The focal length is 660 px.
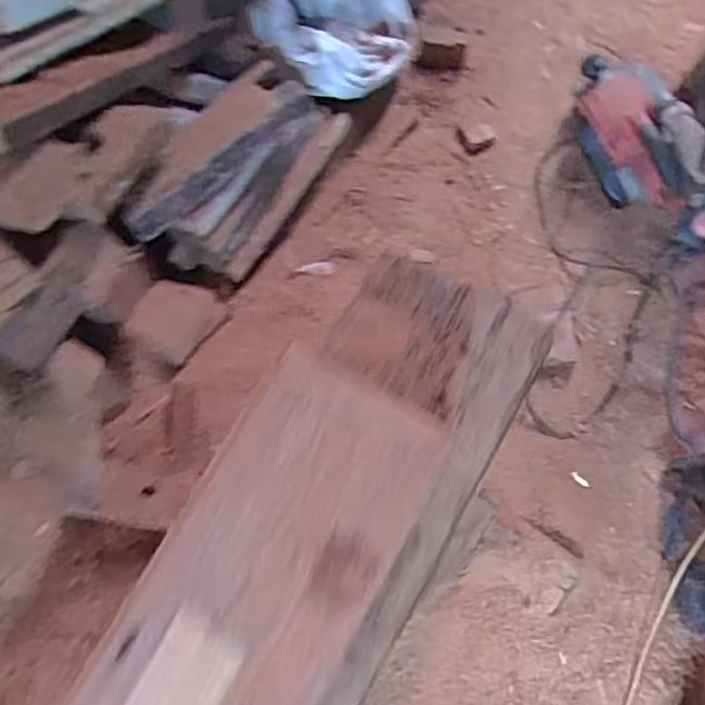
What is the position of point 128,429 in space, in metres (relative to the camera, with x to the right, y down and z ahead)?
(-0.329, 0.112, 1.038)

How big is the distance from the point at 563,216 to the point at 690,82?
1.118 ft

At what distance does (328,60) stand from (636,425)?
880mm

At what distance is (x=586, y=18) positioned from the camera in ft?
4.61

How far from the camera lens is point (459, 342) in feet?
1.39

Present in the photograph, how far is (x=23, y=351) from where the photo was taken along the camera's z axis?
950mm

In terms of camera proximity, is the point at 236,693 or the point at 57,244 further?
the point at 57,244

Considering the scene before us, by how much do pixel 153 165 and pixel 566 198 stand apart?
815 mm

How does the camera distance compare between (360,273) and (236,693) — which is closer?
(236,693)

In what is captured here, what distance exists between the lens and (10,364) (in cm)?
97.1

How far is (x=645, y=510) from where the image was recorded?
1144 millimetres

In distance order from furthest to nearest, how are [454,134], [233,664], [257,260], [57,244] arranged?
[454,134] > [257,260] > [57,244] > [233,664]

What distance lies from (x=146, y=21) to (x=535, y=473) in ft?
3.23

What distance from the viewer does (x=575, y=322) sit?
1.23 meters

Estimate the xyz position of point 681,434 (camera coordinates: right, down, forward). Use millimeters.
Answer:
(608, 151, 1172)

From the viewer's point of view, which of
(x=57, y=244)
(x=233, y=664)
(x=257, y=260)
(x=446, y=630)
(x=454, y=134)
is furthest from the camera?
(x=454, y=134)

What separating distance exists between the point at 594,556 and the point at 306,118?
90.4 cm

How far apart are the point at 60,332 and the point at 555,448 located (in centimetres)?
81.5

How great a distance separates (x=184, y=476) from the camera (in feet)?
3.33

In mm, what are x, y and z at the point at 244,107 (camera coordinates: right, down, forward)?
(-167, -390, 1061)

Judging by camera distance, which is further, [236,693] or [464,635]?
[464,635]

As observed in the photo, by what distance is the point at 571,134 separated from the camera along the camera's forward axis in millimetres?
1337

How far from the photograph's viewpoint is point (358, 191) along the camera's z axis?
1318 millimetres
